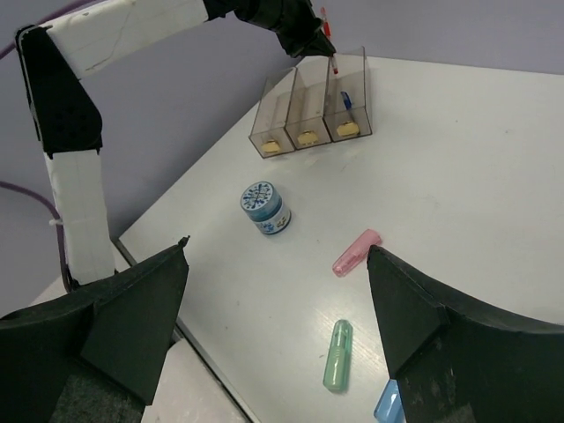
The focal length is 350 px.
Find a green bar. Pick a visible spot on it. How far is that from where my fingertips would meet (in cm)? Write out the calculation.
Where the fingertips would meet: at (276, 253), depth ≈ 14.9 cm
Green bar: at (336, 379), depth ≈ 41.0 cm
Forward = object depth − fingertip depth = 41.0 − 14.9 = 26.1 cm
Right of the fingertips ≈ 6.1 cm
Down from the fingertips ≈ 18.4 cm
Total distance = √(forward² + right² + down²) = √(26.1² + 6.1² + 18.4²) = 32.5 cm
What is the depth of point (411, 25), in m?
0.68
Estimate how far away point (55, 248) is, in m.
0.74
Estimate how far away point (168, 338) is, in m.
0.13
